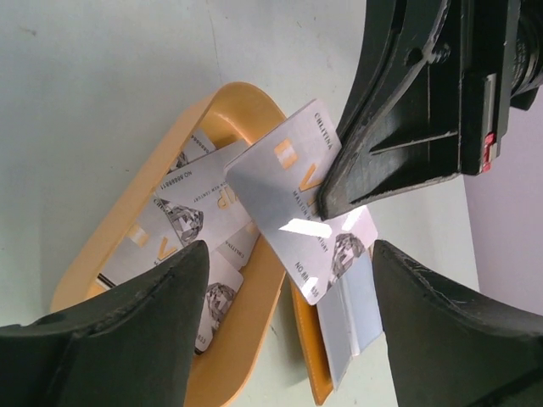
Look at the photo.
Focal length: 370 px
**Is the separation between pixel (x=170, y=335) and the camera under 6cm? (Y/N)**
N.

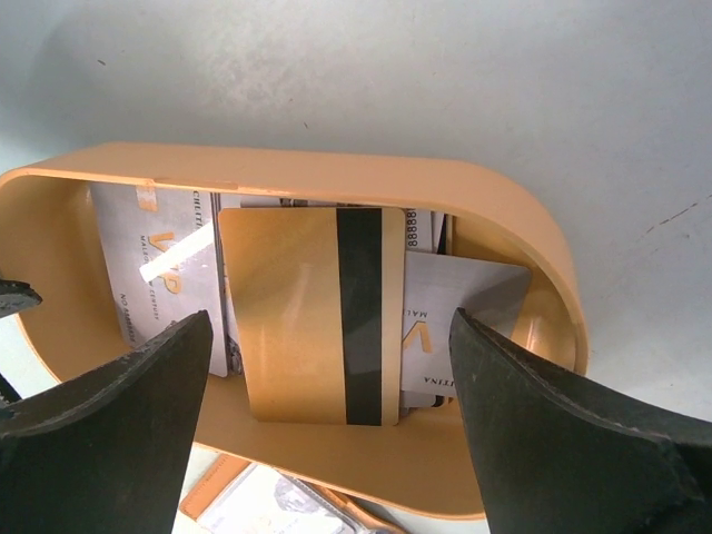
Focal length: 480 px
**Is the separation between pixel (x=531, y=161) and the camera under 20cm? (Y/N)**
Y.

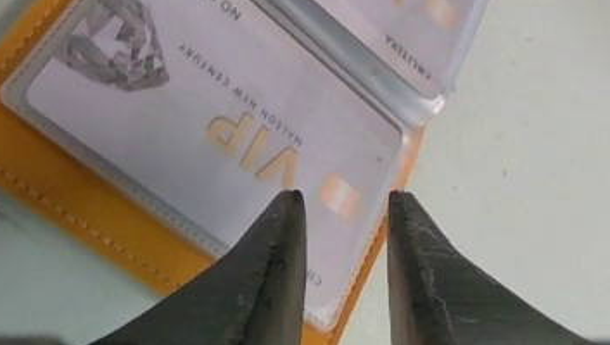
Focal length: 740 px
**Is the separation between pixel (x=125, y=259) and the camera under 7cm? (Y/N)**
N.

